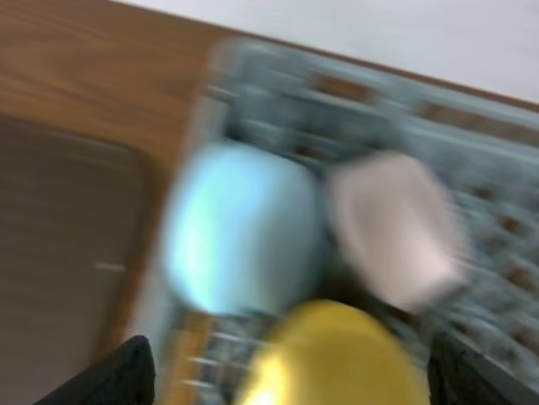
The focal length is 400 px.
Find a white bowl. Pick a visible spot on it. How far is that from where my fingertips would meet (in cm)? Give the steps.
Where the fingertips would meet: at (282, 369), depth ≈ 9.5 cm
White bowl: at (391, 230), depth ≈ 27.4 cm
Ahead = object depth - fingertip depth = 27.4 - 9.5 = 17.9 cm
Right of the fingertips ≈ 7.4 cm
Down from the fingertips ≈ -2.9 cm
Total distance = sqrt(ahead^2 + right^2 + down^2) = sqrt(17.9^2 + 7.4^2 + (-2.9)^2) = 19.6 cm
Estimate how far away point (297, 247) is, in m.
0.256
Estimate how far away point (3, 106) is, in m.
0.359
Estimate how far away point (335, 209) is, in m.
0.274
